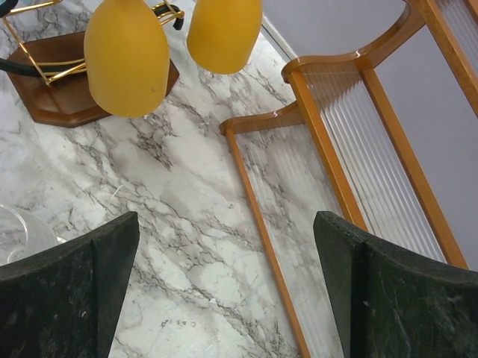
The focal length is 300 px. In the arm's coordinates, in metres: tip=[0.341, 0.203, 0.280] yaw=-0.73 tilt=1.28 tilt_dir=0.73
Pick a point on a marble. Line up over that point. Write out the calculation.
Marble: pixel (203, 298)
Going straight down, the gripper lands at: (161, 267)
Offset right in the picture ≈ 0.057 m
Offset up in the picture ≈ -0.038 m
Picture right, in the arm's axes = (cos(yaw), sin(yaw)) = (cos(-0.73), sin(-0.73)) = (0.745, -0.667)
Picture up, in the arm's axes = (-sin(yaw), cos(yaw)) = (0.667, 0.745)
Move = offset right × picture right + offset up × picture up = 0.057 × (0.745, -0.667) + (-0.038) × (0.667, 0.745) = (0.017, -0.066) m
Target = tip + move = (0.341, 0.203) + (0.017, -0.066) = (0.358, 0.137) m
Distance to move = √(0.017² + (-0.066)²) = 0.068 m
Lined up to begin with (within 0.02 m)? 0.068 ≥ 0.02, so no
